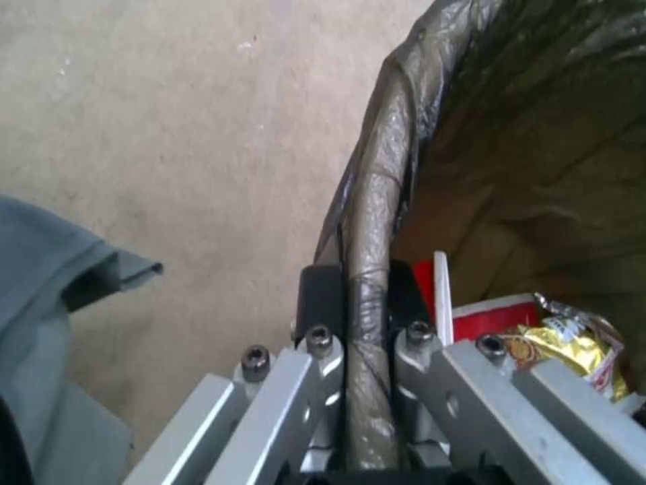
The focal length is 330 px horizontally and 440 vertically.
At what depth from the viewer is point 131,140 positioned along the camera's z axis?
56.3 cm

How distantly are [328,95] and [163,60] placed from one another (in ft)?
1.108

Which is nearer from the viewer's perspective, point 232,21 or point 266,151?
point 266,151

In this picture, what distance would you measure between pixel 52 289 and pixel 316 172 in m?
0.418

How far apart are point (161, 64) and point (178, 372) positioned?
477 millimetres

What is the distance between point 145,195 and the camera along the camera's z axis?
1.710 ft

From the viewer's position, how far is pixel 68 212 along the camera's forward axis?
492mm

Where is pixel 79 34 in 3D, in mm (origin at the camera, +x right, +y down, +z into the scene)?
(-493, -320, 662)

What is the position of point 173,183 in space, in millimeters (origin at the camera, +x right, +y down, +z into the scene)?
(-242, -76, 538)

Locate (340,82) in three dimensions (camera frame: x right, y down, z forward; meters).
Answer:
(0.039, -0.264, 0.714)

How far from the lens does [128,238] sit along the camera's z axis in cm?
48.7

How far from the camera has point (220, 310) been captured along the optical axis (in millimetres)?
465

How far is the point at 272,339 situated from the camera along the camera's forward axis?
45.3 cm

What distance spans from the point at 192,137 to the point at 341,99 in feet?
0.995

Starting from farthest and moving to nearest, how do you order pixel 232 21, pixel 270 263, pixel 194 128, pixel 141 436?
pixel 232 21, pixel 194 128, pixel 270 263, pixel 141 436

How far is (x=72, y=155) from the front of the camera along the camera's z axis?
0.532 meters

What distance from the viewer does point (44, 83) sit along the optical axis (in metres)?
0.590

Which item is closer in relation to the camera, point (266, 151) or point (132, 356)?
point (132, 356)

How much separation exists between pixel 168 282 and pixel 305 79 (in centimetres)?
42.1

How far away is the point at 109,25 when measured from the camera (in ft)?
2.255

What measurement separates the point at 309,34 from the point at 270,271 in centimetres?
48.8

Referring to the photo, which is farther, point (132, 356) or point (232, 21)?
point (232, 21)

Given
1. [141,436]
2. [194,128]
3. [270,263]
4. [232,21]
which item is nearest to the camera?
[141,436]
